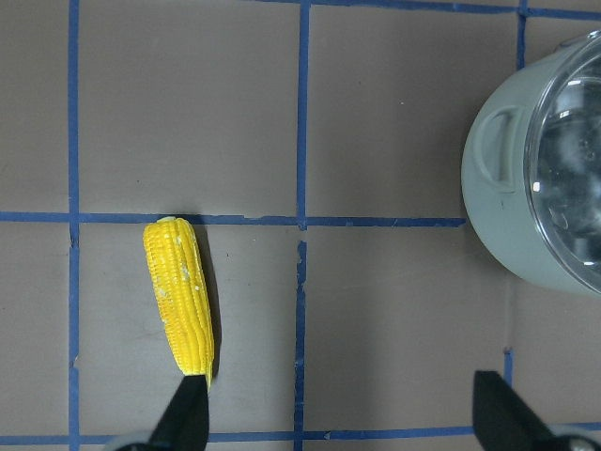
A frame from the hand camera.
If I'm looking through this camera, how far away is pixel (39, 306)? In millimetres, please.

458 millimetres

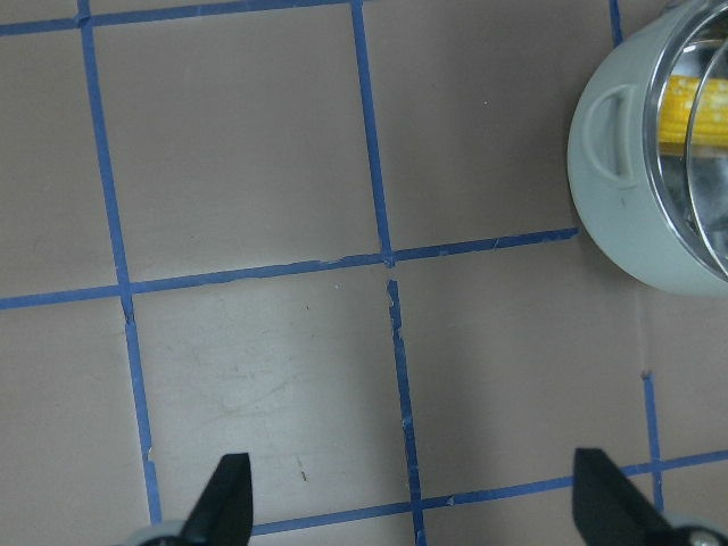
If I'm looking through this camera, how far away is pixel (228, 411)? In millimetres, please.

485 millimetres

